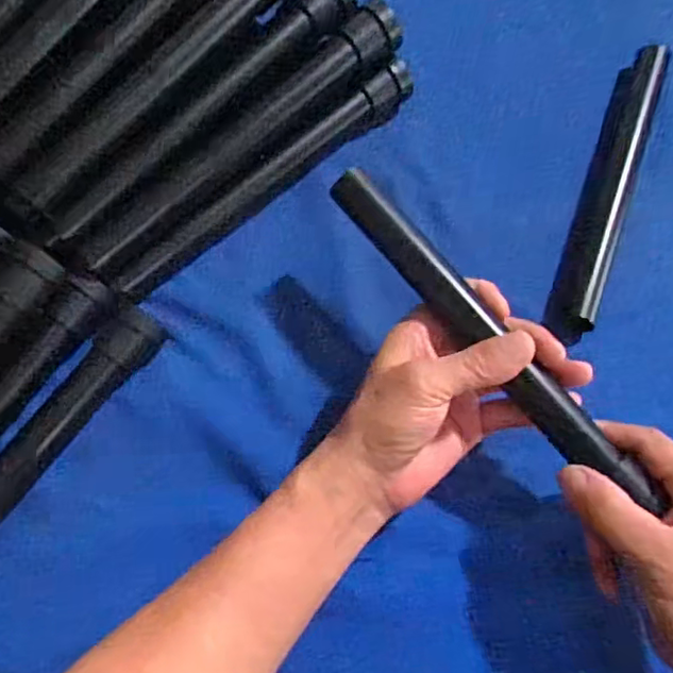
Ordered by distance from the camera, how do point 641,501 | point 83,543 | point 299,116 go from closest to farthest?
point 641,501
point 83,543
point 299,116

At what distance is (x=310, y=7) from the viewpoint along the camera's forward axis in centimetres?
42.6

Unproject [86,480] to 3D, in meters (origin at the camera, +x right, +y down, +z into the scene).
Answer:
(-0.147, 0.085, 0.381)

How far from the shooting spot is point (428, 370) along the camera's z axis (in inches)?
13.03

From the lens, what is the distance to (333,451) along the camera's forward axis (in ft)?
1.134

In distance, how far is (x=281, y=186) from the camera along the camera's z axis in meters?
0.442

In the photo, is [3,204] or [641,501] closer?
[641,501]

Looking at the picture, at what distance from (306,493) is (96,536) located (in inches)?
5.21

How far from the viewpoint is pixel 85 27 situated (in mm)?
403

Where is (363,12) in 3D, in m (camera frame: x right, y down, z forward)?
(0.017, -0.204, 0.423)

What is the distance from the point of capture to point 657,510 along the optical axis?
325mm

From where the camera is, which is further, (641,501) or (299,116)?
(299,116)

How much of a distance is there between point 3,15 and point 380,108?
237 millimetres

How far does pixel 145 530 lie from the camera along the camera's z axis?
0.377 m

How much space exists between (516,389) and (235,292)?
185 millimetres

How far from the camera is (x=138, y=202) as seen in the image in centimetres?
40.0

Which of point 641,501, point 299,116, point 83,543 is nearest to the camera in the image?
point 641,501

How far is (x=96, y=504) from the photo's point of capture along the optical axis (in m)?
0.379

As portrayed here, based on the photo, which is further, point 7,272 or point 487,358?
point 7,272

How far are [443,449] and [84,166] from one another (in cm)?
26.9

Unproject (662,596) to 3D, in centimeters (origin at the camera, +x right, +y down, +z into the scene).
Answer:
(15.5, 12.4, 30.7)

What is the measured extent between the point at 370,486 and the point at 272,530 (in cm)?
5.7

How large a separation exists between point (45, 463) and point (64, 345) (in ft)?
0.230
